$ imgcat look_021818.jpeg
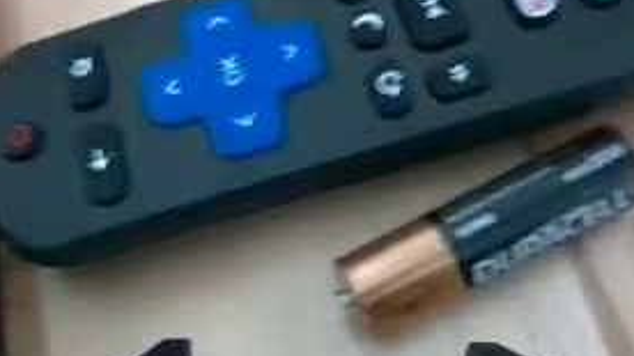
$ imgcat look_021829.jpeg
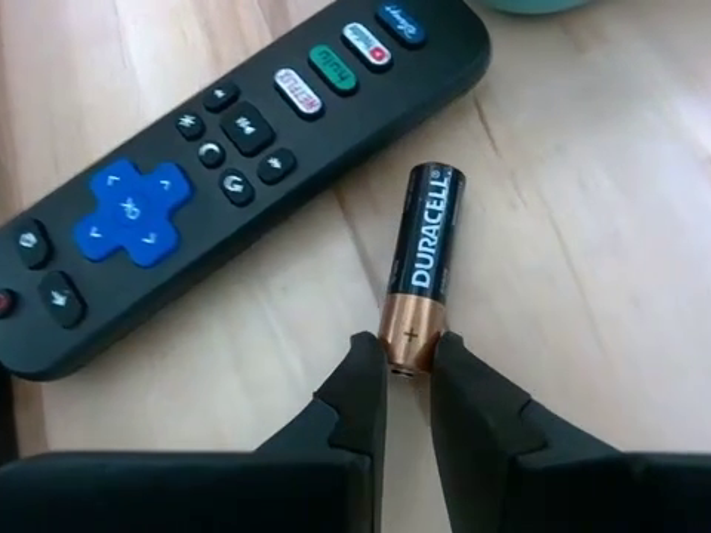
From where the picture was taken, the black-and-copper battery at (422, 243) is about 10.5 centimeters away.
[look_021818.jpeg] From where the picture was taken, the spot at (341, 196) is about 12.7 centimeters away.
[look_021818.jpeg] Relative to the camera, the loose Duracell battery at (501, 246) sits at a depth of 11.1 centimeters.
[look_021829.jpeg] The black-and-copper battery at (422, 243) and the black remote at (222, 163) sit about 4.6 centimeters from each other.
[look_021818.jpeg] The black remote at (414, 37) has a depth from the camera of 11.6 centimeters.
